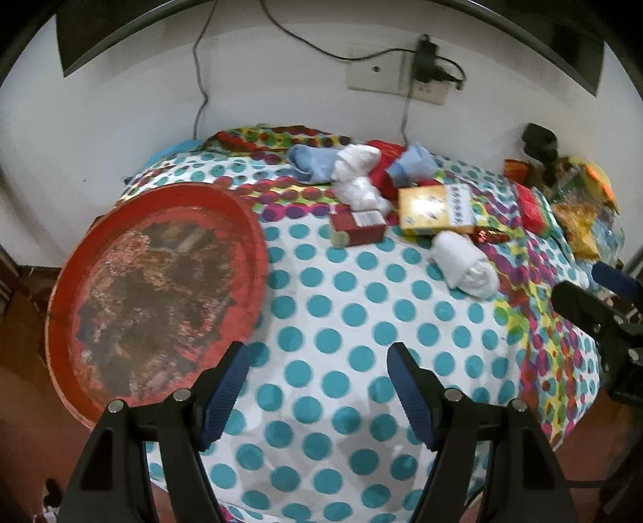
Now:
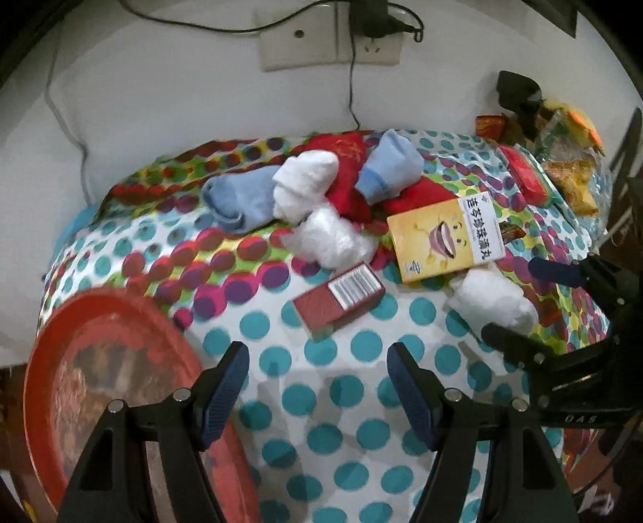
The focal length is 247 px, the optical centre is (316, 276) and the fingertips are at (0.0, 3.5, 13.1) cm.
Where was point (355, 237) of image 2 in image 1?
[378, 196]
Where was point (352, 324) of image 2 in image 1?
[362, 246]
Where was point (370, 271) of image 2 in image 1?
[381, 217]
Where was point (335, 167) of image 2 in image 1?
[378, 158]
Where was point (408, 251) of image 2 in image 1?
[408, 210]
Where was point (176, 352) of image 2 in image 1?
[249, 228]
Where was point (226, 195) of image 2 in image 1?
[305, 156]
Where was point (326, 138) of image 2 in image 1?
[377, 142]
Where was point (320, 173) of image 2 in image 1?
[367, 157]
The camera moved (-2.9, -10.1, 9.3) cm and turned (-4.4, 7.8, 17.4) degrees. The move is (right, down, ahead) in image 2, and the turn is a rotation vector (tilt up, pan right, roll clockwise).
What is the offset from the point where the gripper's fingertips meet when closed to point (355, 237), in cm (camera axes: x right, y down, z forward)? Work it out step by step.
In image 1: (378, 196)
Lens distortion: too large to triangulate
Estimated depth ~ 18.8 cm
Right of the camera = (x - centre x) * depth / focal length = (355 - 316) * 18.8 / 247 = 3.0 cm
Down from the camera = (y - centre y) * depth / focal length = (237 - 276) * 18.8 / 247 = -3.0 cm
From the fingertips = (right, down, depth) - fingertips = (3.0, -3.0, 18.8) - (0.0, 3.5, 13.1) = (3.0, -6.5, 5.7) cm
Between the fingers? no
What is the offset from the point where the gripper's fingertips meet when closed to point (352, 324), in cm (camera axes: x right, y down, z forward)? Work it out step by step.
In image 1: (362, 246)
Lens distortion: small
With the camera's turn undone = (362, 246) rotated by (4.4, -7.8, -17.4) degrees = (315, 220)
Parallax in y = 220 - 324 = -104 px
Pixels from centre = 220 - 276 = -56 px
Depth = (focal length * move down - pixels from centre * move ahead) / parallax = (247 * (-10.1) - (-56) * 9.3) / (-104) = (-2494.7 - (-520.8)) / (-104) = -1973.9 / (-104) = 19.0 cm
Right of the camera = (x - centre x) * depth / focal length = (352 - 316) * 19.0 / 247 = 2.8 cm
Down from the camera = (y - centre y) * depth / focal length = (324 - 276) * 19.0 / 247 = 3.7 cm
From the fingertips = (right, down, depth) - fingertips = (2.8, 3.7, 19.0) - (0.0, 3.5, 13.1) = (2.8, 0.2, 5.9) cm
Between the fingers? no
